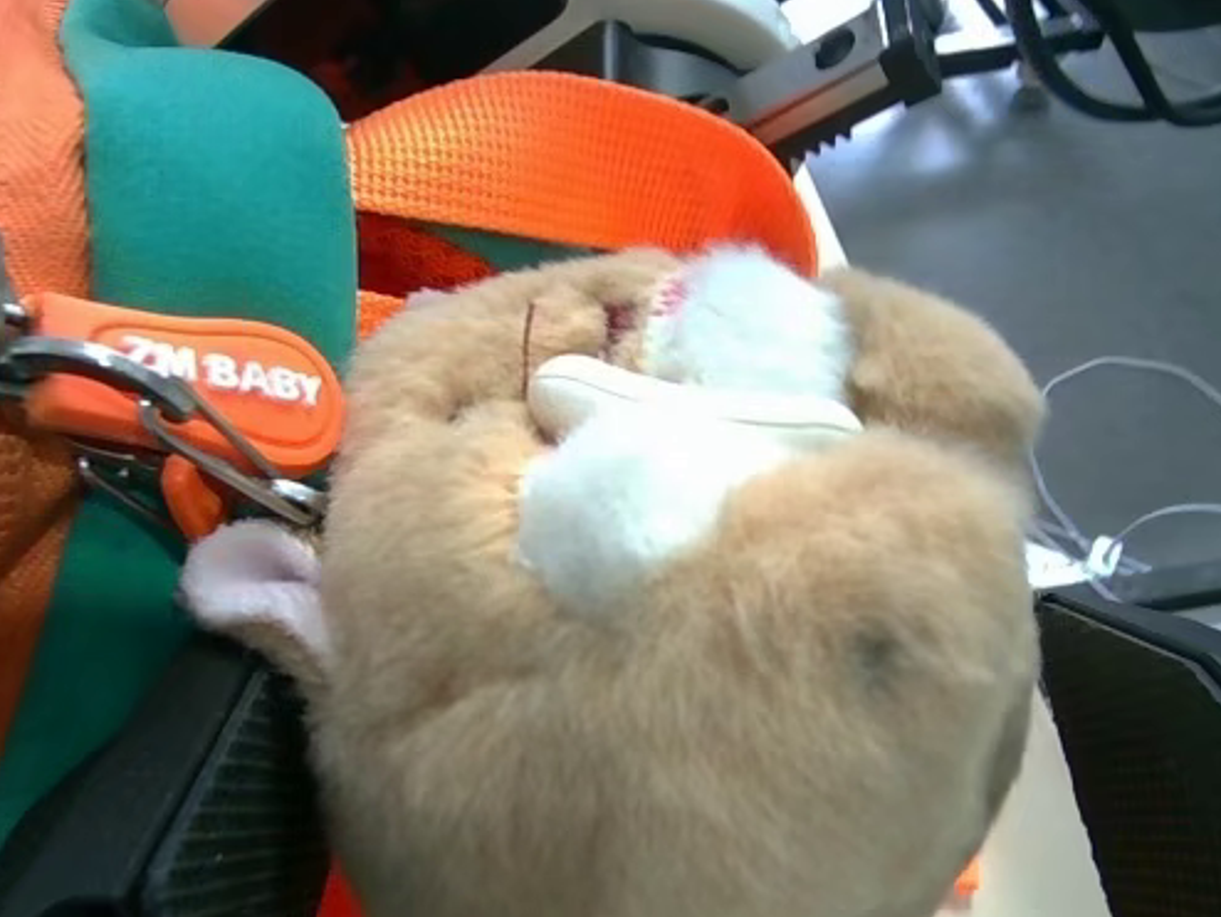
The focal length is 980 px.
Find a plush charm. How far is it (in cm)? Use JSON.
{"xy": [651, 629], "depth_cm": 6.4}
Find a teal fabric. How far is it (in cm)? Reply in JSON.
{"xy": [211, 147], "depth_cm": 9.1}
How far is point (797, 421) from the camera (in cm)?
7.7
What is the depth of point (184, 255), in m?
0.09
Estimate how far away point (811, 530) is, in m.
0.07
